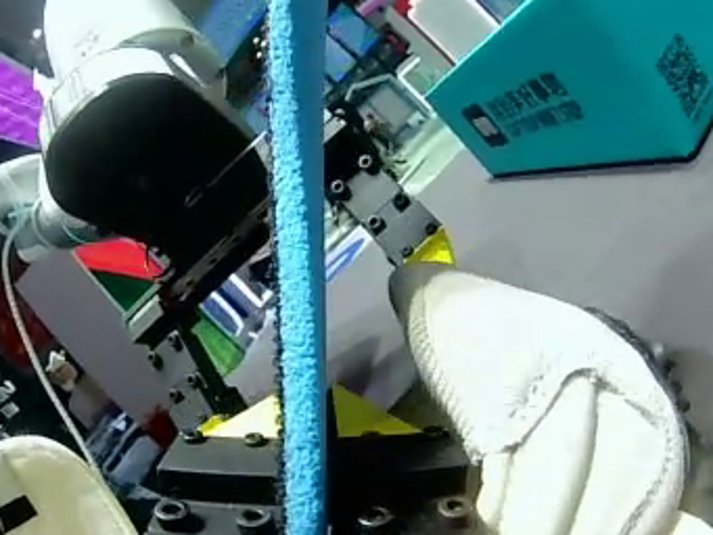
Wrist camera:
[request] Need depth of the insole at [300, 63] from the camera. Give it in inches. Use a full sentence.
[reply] The camera's distance to the insole at [300, 63] comes out to 2.6 in.
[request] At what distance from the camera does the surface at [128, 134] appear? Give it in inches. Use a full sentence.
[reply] From where the picture was taken, the surface at [128, 134] is about 5.3 in away.
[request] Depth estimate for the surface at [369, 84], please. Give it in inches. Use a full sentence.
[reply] The estimated depth of the surface at [369, 84] from the camera is 289.7 in.
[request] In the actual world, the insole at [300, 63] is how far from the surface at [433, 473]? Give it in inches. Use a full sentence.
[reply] The distance from the insole at [300, 63] to the surface at [433, 473] is 3.0 in.
